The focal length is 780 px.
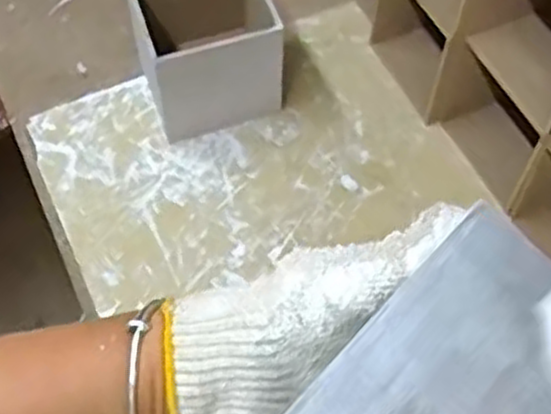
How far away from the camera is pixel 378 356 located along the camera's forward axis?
0.833 ft

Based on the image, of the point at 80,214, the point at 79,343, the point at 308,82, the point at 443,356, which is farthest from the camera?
the point at 308,82

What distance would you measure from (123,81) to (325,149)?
0.211 m

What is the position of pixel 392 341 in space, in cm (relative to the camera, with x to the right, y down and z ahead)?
(3.8, 4.4, 25.6)

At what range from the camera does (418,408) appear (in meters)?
0.252

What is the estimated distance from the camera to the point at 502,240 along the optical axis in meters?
0.271

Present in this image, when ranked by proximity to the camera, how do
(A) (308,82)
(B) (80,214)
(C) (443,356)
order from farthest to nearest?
(A) (308,82)
(B) (80,214)
(C) (443,356)

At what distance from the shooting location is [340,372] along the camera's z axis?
25.1 centimetres

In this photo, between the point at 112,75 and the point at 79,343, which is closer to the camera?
the point at 79,343

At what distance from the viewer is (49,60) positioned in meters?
0.782

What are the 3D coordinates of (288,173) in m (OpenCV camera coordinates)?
(0.011, -0.030, 0.701)

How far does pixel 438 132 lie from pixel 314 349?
0.484 metres

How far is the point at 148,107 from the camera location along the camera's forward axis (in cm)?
74.3

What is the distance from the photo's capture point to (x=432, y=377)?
255mm

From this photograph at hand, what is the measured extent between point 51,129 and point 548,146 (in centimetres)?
43.4

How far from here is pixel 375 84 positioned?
0.759m

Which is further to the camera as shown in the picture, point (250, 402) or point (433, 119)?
point (433, 119)

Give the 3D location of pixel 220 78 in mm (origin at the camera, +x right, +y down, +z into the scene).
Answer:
(-47, -109, 663)

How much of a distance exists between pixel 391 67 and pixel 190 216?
25.8cm

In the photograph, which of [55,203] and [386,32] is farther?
[386,32]

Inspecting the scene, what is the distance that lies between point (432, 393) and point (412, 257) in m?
0.046

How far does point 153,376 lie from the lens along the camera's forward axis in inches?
11.37
